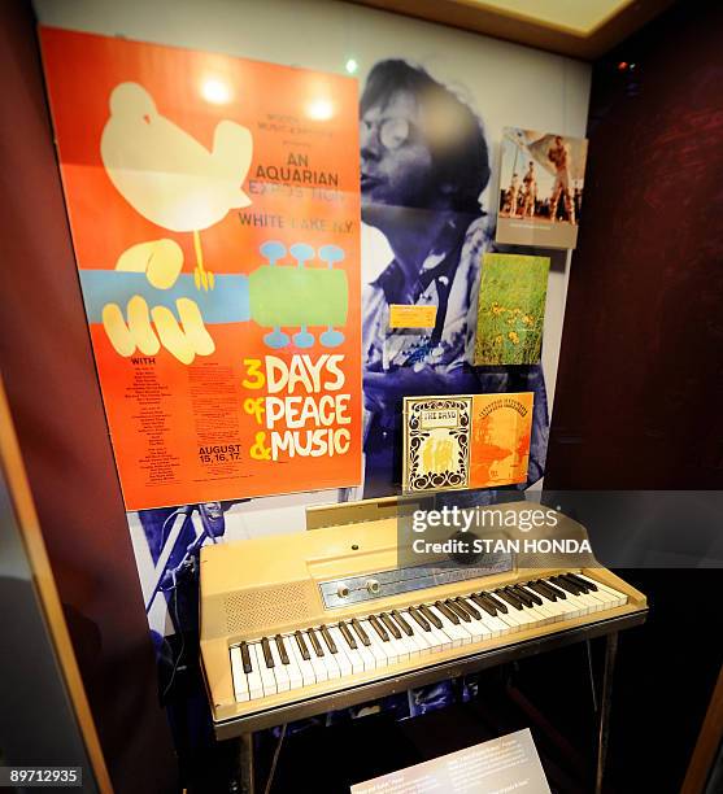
- Give the true size of the orange woodstock poster along its longest axis. Report lengths in centimeters. A rough figure will do. Return JSON.
- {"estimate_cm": 99}
- The small yellow card and the piano keyboard at (x=379, y=619): which is the larger item? Return JSON.
- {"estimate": "piano keyboard"}
- Is the orange woodstock poster small enough across to fit a 93 cm opening? Return JSON.
- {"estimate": true}
